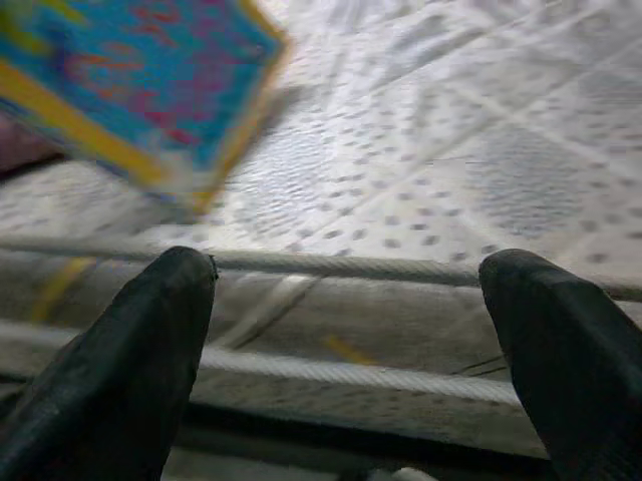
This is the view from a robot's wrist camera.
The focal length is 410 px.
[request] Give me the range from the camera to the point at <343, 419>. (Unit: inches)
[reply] About 13.1 inches.
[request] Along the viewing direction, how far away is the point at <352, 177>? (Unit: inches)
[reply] I'd estimate 10.9 inches.
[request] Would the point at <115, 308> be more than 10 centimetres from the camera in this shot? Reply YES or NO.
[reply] NO
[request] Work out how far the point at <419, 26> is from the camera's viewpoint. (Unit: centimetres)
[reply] About 40.2 centimetres from the camera.
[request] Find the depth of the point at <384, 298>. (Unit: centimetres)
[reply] That's 22.4 centimetres.
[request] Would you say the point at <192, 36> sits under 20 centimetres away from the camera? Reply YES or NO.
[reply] NO
